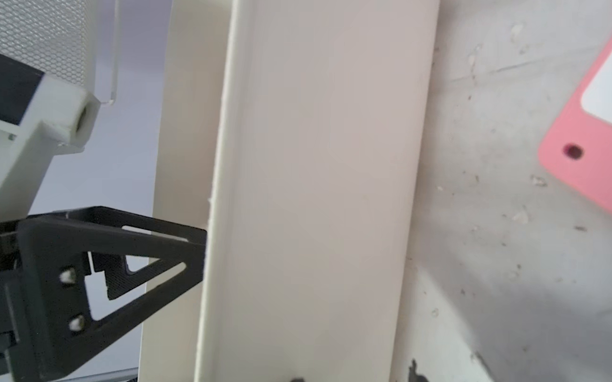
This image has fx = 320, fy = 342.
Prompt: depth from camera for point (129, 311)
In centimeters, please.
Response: About 17.6 centimeters.

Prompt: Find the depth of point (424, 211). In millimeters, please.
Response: Maybe 122 millimeters.

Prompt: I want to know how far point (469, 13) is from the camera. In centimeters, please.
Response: 11.1 centimeters from the camera.

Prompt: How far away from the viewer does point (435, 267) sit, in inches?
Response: The camera is 4.5 inches from point (435, 267).

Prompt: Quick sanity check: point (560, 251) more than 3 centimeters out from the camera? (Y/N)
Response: Y

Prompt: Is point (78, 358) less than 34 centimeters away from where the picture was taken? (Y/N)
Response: Y

